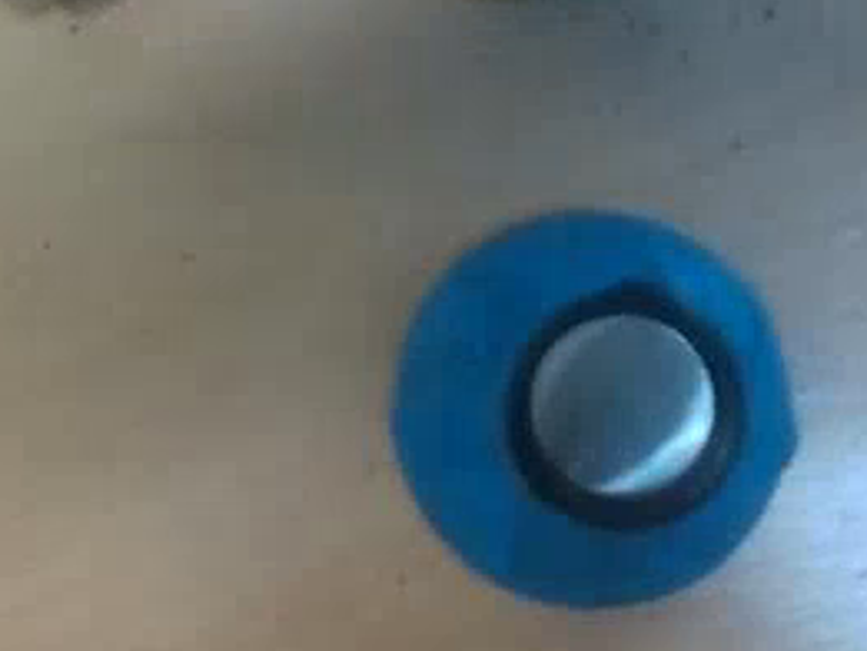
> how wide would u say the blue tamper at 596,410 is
0.050m, roughly.
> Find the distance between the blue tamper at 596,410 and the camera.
I'd say 0.194m.
